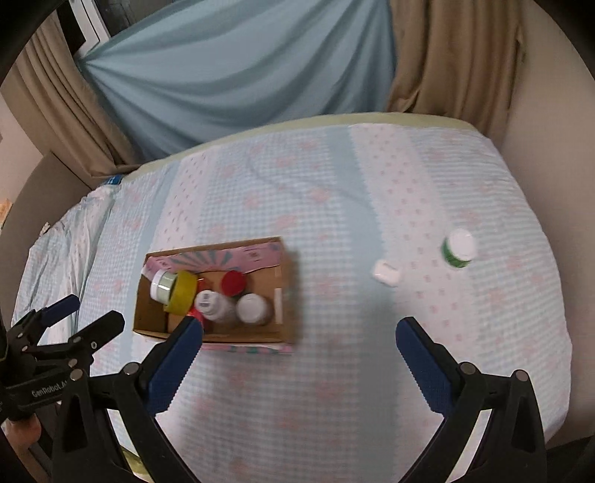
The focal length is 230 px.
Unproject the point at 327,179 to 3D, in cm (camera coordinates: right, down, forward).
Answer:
(6.8, -17.0, 51.0)

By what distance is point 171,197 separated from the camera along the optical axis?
0.612m

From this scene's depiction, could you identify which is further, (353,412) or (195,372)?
(195,372)

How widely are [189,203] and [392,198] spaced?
524mm

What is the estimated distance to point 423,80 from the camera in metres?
0.461

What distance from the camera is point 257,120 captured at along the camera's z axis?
85.8cm

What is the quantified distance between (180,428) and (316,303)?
1.282 feet

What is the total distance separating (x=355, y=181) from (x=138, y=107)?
102.5 cm

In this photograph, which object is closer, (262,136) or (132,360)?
(132,360)

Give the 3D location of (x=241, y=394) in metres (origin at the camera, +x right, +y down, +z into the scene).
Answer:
(-0.099, 0.250, 0.336)

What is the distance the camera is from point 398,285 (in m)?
0.372

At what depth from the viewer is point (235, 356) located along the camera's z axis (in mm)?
371

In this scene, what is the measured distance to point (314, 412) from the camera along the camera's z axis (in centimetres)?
30.3

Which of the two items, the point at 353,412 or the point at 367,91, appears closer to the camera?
the point at 353,412

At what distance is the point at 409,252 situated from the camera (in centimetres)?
39.5

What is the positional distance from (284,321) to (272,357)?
96 millimetres

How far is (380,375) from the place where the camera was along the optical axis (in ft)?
1.021

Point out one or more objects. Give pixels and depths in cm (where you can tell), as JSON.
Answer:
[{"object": "cardboard box", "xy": [285, 294], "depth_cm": 34.6}, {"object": "small white case", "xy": [387, 273], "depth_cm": 38.2}, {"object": "yellow tape roll", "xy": [182, 292], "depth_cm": 37.7}, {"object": "red-lidded jar", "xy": [233, 282], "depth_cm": 40.2}, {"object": "white lid", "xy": [458, 247], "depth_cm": 33.0}, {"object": "wall", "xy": [550, 149]}]
